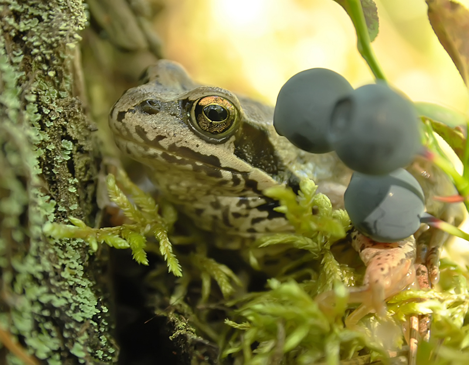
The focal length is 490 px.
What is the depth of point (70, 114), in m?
0.059
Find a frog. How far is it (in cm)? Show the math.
Location: (243, 165)
Edges: (121, 97), (435, 280)
Span in pixels = √((435 - 121)² + (280 - 97)²) = 363 px
Physical span ≈ 4.9 cm
Distance from the camera = focal length · physical span / span in pixels = 490 · 4.9 / 363 = 6.6 cm
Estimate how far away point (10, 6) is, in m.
0.051
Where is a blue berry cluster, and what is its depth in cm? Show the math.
Location: (359, 145)
Edges: (304, 70), (418, 226)
Span in pixels = √((418 - 304)² + (226 - 70)²) = 193 px
Physical span ≈ 1.8 cm
Distance from the camera = focal length · physical span / span in pixels = 490 · 1.8 / 193 = 4.6 cm
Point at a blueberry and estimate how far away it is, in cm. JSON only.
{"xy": [374, 130], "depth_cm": 4.2}
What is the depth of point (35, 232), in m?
0.050
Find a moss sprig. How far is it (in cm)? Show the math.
Location: (128, 231)
Edges: (47, 223), (171, 229)
Span in pixels = √((171 - 47)² + (229 - 223)²) = 124 px
Physical span ≈ 1.6 cm
Distance from the camera = focal length · physical span / span in pixels = 490 · 1.6 / 124 = 6.3 cm
